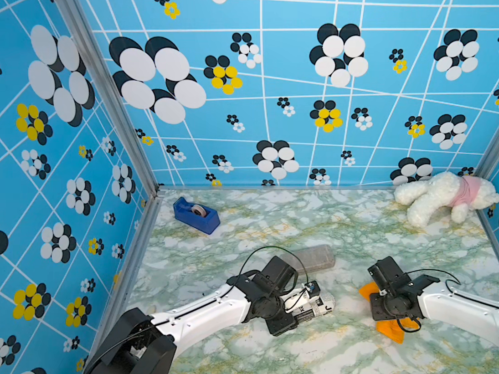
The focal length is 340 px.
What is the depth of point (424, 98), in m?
1.002
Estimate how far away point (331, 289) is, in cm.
96.9
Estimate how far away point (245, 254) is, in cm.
104.7
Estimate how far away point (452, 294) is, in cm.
59.0
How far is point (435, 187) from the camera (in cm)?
109.8
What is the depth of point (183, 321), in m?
0.498
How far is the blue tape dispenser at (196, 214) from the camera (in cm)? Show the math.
Actual size ≈ 16.4 cm
Opposite edges: (173, 203), (218, 225)
Size in the image = √((218 - 173)² + (225 - 203)²) = 50 px
Distance = focal length · actual size / size in the image = 340 · 16.4 / 50 = 111.5 cm
